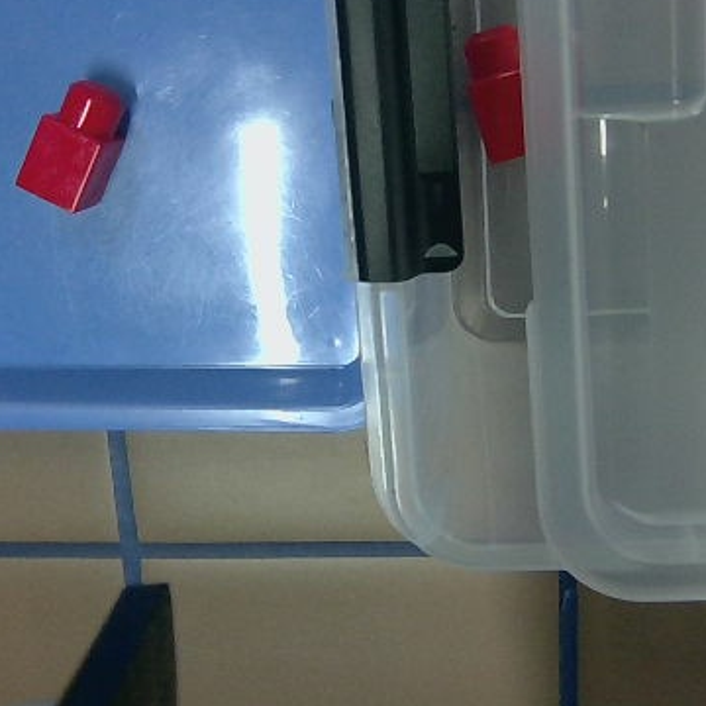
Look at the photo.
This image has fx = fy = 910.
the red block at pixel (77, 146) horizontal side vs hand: left
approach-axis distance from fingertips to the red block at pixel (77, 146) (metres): 0.270
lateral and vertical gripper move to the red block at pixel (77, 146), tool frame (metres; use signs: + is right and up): [-0.152, 0.086]
